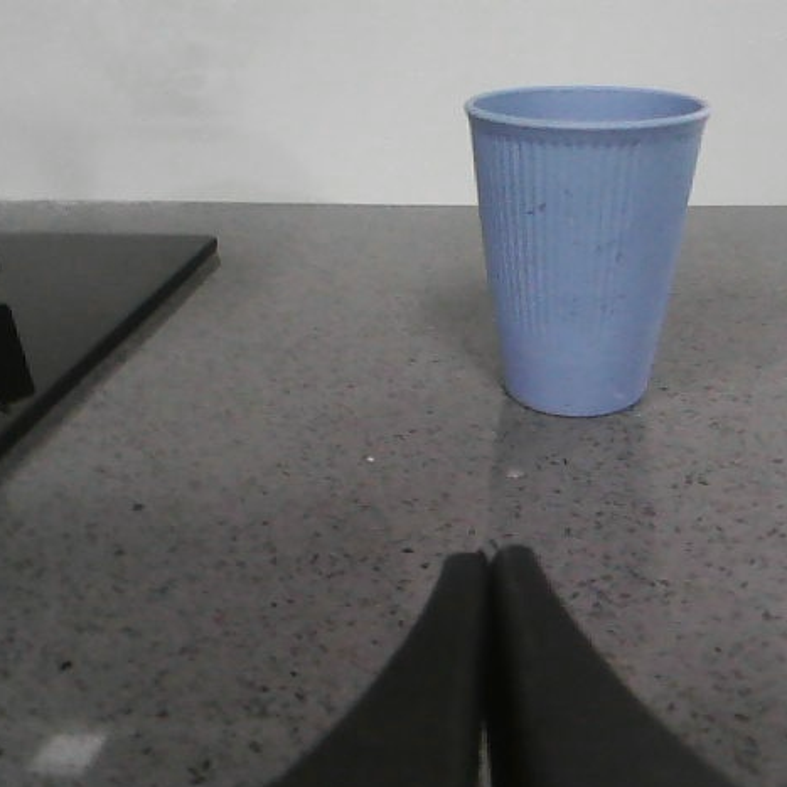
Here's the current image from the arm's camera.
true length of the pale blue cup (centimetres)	12.5
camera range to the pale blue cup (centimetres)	26.8
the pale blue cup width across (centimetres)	6.6
